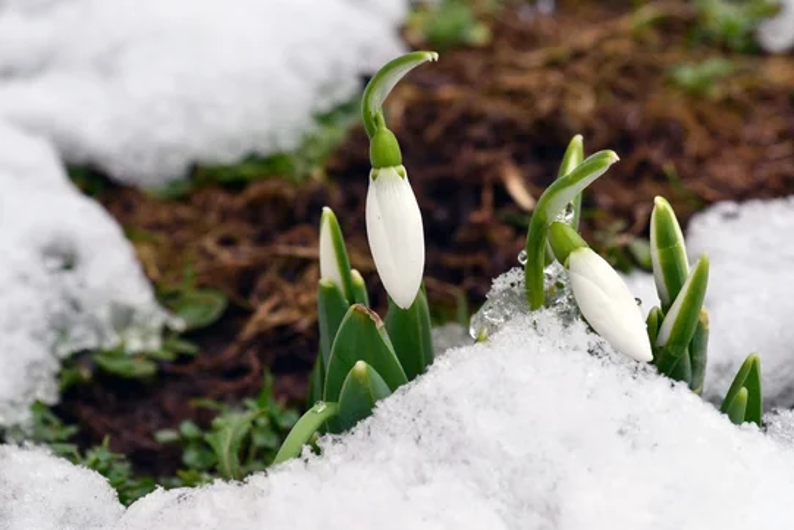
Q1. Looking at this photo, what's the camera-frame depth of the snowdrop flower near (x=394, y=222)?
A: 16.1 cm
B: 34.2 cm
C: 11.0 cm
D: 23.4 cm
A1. D

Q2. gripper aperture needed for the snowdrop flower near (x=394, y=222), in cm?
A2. 0.9 cm

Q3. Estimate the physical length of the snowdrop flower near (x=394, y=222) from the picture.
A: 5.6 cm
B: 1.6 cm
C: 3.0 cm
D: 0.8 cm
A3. C

